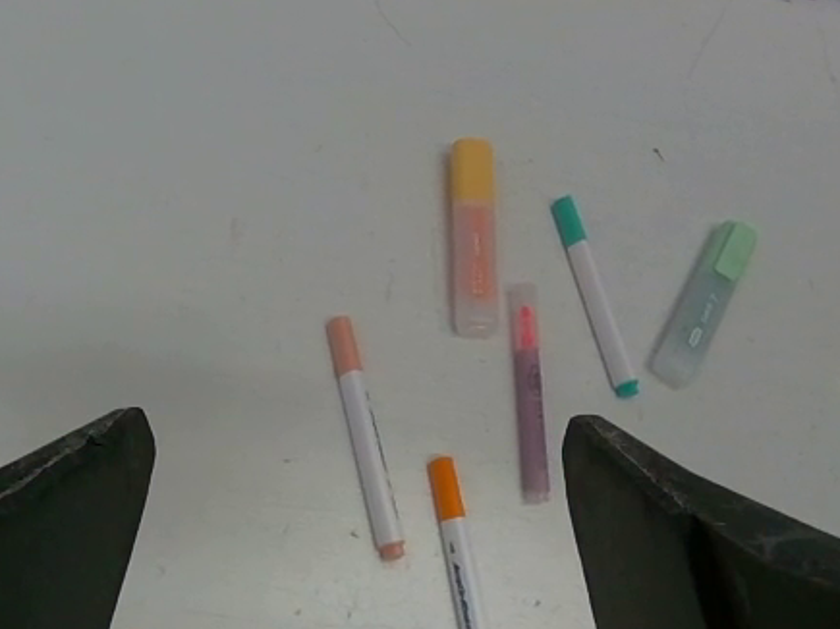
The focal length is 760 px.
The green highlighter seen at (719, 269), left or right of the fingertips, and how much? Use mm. Right by 200 millimeters.
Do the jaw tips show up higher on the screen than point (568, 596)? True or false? True.
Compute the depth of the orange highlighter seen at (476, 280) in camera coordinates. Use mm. 408 millimeters.
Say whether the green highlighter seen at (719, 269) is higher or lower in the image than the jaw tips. Higher.
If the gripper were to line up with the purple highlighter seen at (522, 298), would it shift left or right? Right.
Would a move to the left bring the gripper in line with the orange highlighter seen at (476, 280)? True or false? False.
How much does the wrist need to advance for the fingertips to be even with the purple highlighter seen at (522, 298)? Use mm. 205 millimeters.
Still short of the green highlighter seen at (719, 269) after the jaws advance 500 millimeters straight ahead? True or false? False.
